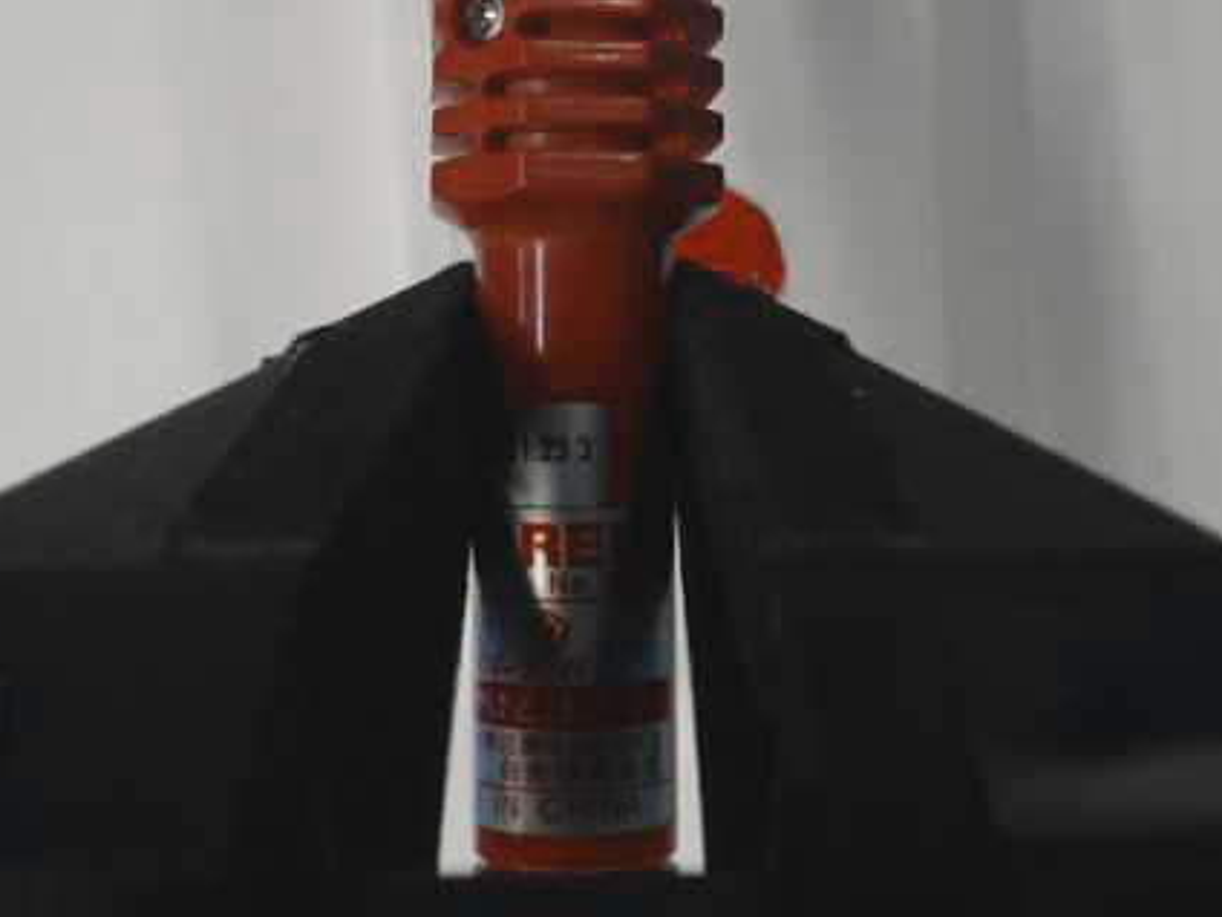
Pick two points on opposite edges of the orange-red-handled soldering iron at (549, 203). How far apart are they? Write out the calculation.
True size ≈ 2.2 cm
Endpoints: (436, 203), (713, 203)
Apparent size = 713 - 436 = 277 px
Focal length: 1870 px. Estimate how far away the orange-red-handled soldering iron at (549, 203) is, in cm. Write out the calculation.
Depth = focal length × true size / apparent size = 1870 × 2.2 / 277 = 14.9 cm
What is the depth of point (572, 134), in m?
0.14
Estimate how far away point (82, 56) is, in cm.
21.9
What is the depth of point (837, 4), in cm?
20.2
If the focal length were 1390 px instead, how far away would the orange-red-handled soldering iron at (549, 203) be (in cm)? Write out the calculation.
Depth = focal length × true size / apparent size = 1390 × 2.2 / 277 = 11.0 cm
